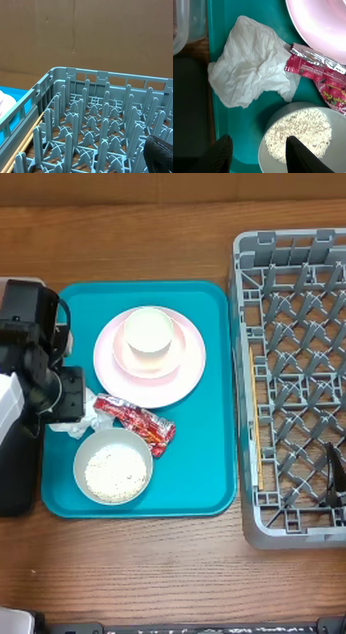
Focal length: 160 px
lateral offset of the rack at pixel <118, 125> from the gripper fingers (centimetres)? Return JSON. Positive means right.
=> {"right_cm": 11.2}
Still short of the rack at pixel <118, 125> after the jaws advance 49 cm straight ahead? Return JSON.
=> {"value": false}
